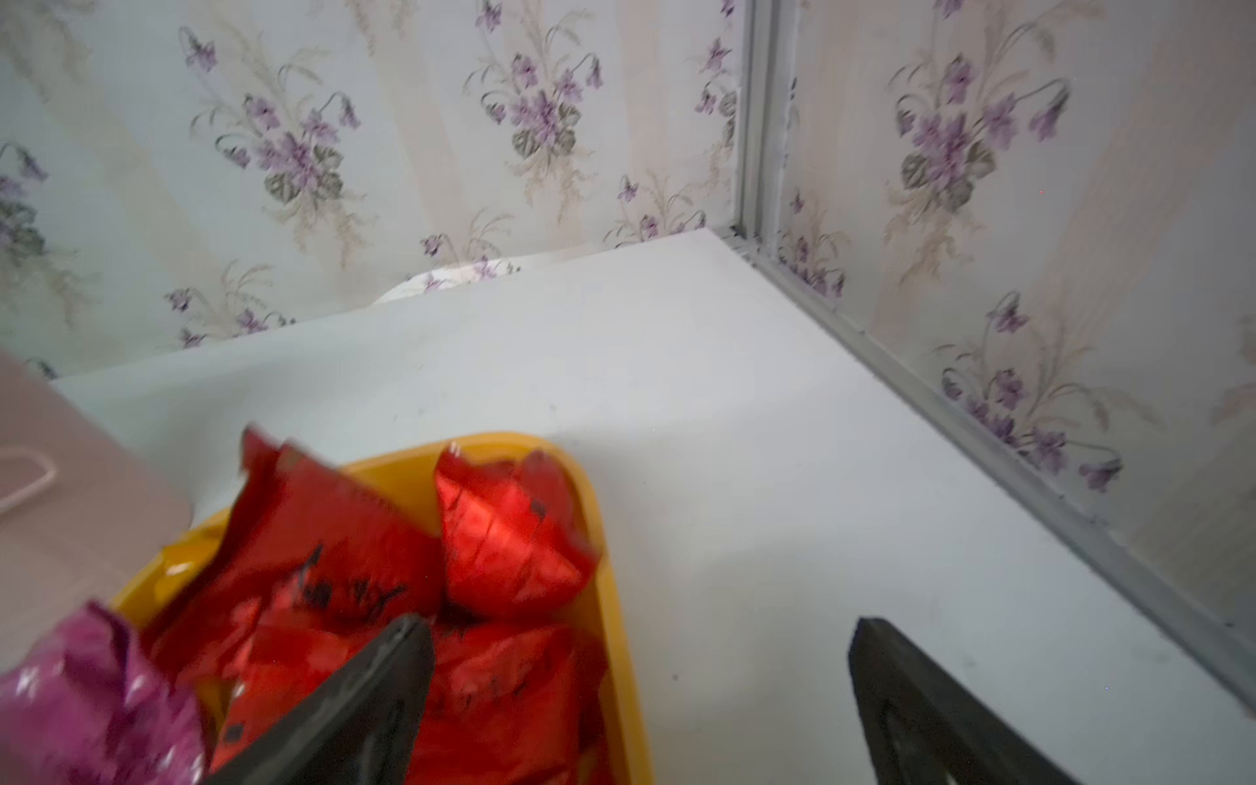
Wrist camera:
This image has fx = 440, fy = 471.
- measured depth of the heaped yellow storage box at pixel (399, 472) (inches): 6.4
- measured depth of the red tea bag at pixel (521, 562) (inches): 5.1
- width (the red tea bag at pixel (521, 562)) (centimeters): 3.9
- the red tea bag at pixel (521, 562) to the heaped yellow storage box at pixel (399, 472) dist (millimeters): 66
